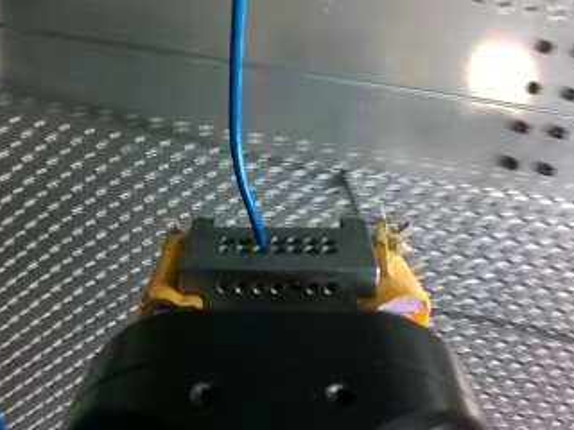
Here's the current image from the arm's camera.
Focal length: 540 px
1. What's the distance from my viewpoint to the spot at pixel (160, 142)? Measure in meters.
Approximately 0.463 meters
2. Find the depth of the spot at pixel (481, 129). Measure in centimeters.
Approximately 45.3 centimeters
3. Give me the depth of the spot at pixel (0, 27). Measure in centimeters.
Approximately 43.1 centimeters
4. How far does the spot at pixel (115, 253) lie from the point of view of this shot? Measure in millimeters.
Approximately 500 millimeters
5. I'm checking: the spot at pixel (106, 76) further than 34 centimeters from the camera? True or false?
True
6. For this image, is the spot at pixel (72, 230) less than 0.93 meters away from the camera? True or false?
True
